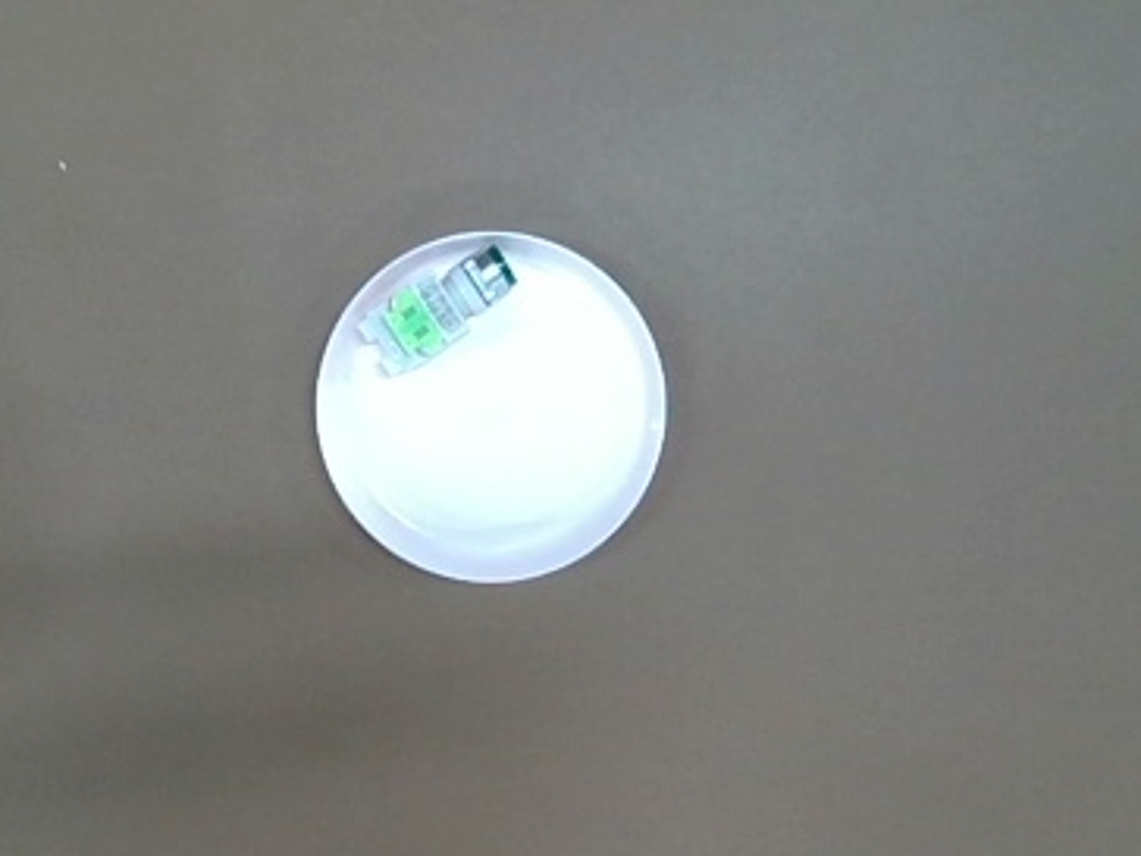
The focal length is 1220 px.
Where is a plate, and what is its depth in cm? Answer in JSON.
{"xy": [490, 462], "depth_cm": 66.2}
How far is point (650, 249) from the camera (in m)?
0.643
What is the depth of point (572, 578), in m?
0.674
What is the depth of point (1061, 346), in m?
0.646
